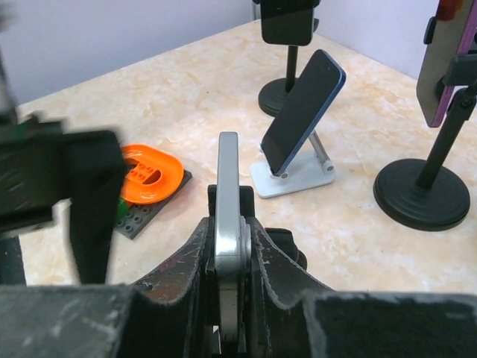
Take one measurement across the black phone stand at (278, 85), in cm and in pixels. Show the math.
Real size ≈ 11.0 cm
Edges: (263, 111), (297, 54)
Apparent size = √((297 - 263)² + (111 - 54)²) = 66 px
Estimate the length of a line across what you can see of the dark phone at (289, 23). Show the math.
Real size ≈ 6.9 cm
Edges: (261, 23), (313, 23)
Apparent size = 313 - 261 = 52 px
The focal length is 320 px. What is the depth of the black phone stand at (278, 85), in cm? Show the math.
Distance = focal length × real size / apparent size = 320 × 11.0 / 66 = 53.3 cm
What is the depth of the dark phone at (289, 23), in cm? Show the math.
Distance = focal length × real size / apparent size = 320 × 6.9 / 52 = 42.5 cm
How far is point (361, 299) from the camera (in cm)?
3.3
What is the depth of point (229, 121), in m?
0.566
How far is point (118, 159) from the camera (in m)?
0.128
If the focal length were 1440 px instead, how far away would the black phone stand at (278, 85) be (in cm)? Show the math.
Distance = focal length × real size / apparent size = 1440 × 11.0 / 66 = 240.0 cm
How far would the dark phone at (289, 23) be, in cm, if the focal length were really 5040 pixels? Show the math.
Distance = focal length × real size / apparent size = 5040 × 6.9 / 52 = 668.8 cm
